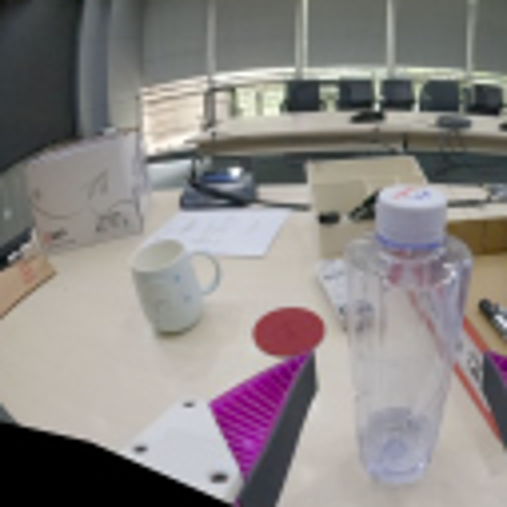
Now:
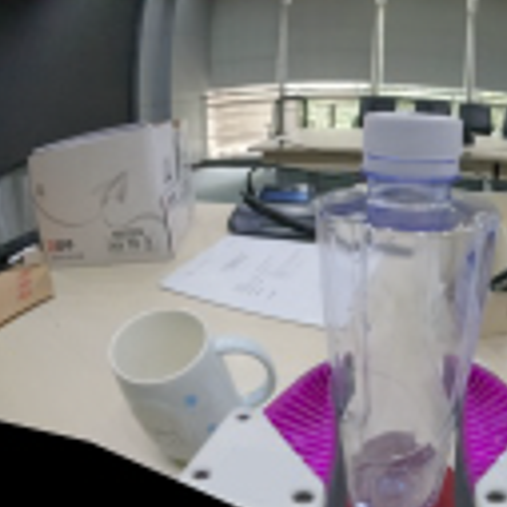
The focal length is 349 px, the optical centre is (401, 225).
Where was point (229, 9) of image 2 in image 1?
[160, 8]
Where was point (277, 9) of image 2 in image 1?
[205, 4]
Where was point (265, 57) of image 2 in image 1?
[194, 51]
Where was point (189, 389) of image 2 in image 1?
[176, 271]
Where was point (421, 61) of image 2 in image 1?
[343, 43]
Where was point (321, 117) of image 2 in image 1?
[249, 104]
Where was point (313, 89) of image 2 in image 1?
[241, 78]
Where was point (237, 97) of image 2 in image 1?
[170, 93]
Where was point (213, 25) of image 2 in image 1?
[146, 25]
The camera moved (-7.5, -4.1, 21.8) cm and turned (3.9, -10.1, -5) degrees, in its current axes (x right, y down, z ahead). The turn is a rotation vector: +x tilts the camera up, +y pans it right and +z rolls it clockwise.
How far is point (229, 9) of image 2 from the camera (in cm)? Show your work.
Same point in image 1: (160, 8)
Lens distortion: too large to triangulate
Estimated depth ≈ 399.9 cm
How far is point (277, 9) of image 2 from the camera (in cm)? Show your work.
Same point in image 1: (205, 4)
Lens distortion: too large to triangulate
Estimated depth ≈ 412.2 cm
